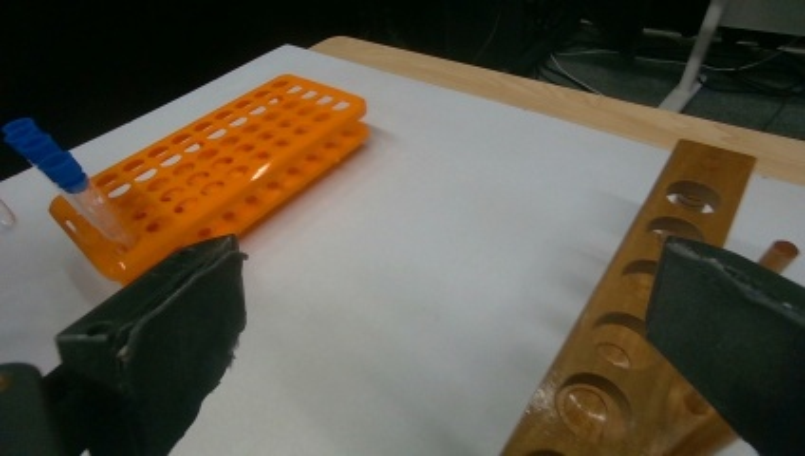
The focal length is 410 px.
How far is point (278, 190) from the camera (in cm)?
33.8
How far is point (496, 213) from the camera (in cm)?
31.6
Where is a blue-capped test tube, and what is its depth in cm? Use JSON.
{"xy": [25, 137], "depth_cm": 23.2}
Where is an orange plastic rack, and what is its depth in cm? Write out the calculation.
Position in the image: (190, 190)
Endpoints: (82, 251), (360, 99)
Size in the image = sqrt((360 - 82)^2 + (251 - 99)^2) = 317 px
Real size: about 24.1 cm
Depth = focal length * real size / size in the image = 410 * 24.1 / 317 = 31.2 cm
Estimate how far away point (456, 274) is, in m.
0.281
